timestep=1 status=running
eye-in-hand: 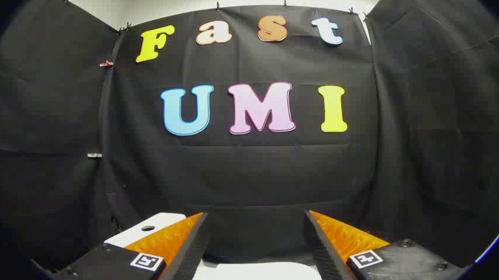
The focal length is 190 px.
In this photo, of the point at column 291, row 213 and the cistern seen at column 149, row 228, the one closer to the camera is the cistern seen at column 149, row 228.
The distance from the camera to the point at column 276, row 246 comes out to 977 mm.
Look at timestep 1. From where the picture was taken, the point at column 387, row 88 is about 957 mm away.
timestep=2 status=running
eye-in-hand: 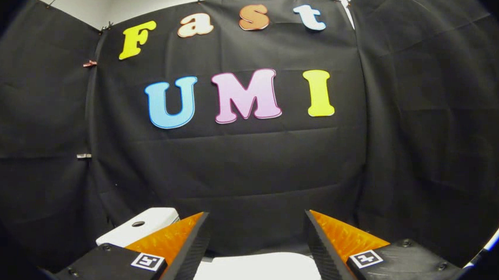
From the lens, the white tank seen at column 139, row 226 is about 479 mm away.
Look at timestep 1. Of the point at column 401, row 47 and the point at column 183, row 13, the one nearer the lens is the point at column 401, row 47.
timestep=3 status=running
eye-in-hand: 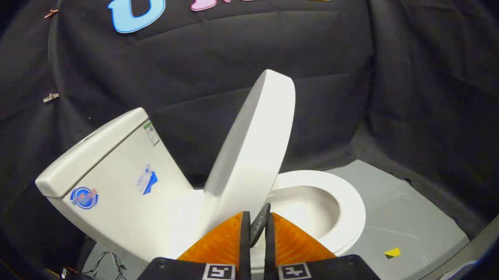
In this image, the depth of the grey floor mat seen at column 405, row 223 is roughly 483 mm.
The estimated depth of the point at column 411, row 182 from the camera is 645 mm.
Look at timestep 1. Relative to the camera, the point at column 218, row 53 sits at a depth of 1132 mm.
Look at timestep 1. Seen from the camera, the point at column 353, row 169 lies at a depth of 985 mm.
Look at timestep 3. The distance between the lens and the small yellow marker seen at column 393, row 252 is 399 mm.
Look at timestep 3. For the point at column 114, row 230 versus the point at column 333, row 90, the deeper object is the point at column 333, row 90.
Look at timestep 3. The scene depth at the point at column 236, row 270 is 66 mm.
